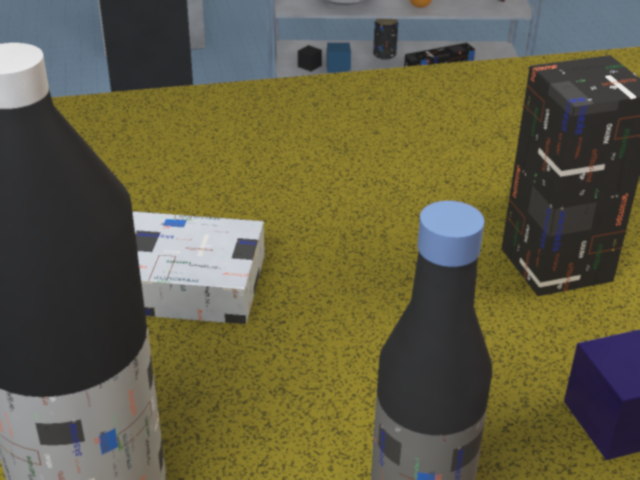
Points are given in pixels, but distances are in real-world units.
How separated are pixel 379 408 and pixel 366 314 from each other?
237mm

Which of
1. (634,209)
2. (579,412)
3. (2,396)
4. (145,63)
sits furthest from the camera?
(145,63)

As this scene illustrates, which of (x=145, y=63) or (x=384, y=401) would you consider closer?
(x=384, y=401)

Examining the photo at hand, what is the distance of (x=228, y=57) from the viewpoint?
289.8 cm

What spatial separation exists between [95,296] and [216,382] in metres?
0.26

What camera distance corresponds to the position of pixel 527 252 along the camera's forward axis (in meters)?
0.77

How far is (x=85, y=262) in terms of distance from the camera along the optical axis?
1.385ft

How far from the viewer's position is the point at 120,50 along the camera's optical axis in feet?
5.72

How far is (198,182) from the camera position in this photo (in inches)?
35.38

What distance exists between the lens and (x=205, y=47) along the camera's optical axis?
116.30 inches

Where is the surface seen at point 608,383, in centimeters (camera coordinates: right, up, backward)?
(18.5, -9.2, -60.9)

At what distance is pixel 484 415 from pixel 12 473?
0.25m

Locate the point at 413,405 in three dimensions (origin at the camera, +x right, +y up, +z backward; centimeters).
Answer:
(4.8, -8.4, -48.5)

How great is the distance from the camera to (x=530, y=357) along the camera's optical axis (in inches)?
27.93

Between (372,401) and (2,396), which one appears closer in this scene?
(2,396)

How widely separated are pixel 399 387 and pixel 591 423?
215mm

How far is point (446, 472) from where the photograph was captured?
1.677 feet
